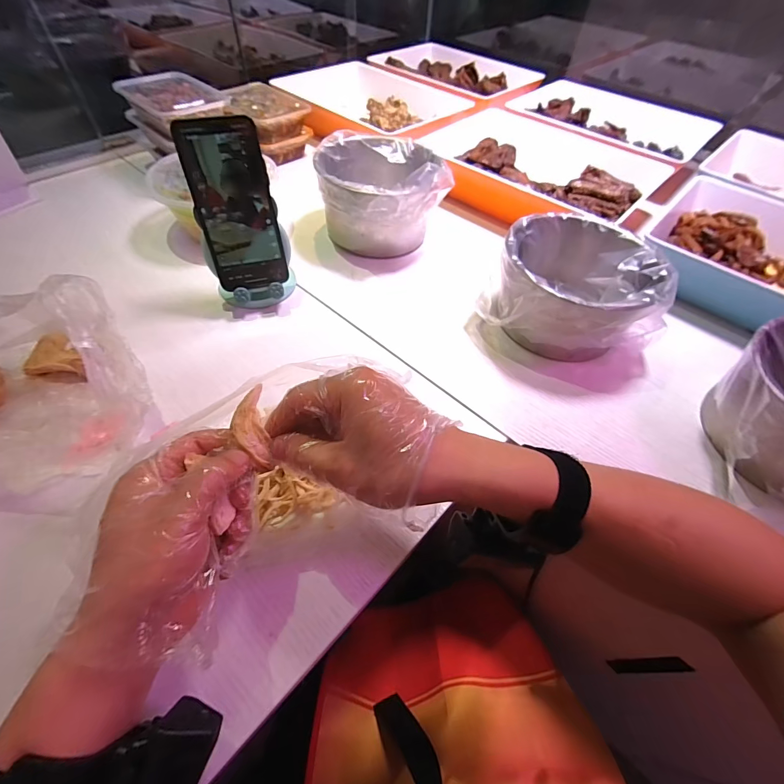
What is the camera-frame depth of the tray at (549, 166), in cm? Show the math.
Edges: (424, 136), (650, 211)
Physical span parallel to the image plane ~ 41.3 cm
Span in pixels = sqrt((650 - 424)**2 + (211 - 136)**2) = 238 px
Focal length ~ 380 px
Depth = focal length * physical span / span in pixels = 380 * 41.3 / 238 = 65.9 cm
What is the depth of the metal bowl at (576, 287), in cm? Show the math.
Edges: (500, 254), (661, 323)
Physical span parallel to the image plane ~ 20.5 cm
Span in pixels = sqrt((661 - 500)**2 + (323 - 254)**2) = 175 px
Depth = focal length * physical span / span in pixels = 380 * 20.5 / 175 = 44.5 cm
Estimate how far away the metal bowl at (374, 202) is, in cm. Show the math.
Edges: (317, 183), (454, 183)
Physical span parallel to the image plane ~ 19.3 cm
Span in pixels = 454 - 317 = 137 px
Depth = focal length * physical span / span in pixels = 380 * 19.3 / 137 = 53.5 cm
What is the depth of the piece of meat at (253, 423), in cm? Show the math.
Edges: (252, 388), (265, 471)
Physical span parallel to the image plane ~ 5.5 cm
Span in pixels = sqrt((265 - 252)**2 + (471 - 388)**2) = 84 px
Depth = focal length * physical span / span in pixels = 380 * 5.5 / 84 = 24.9 cm
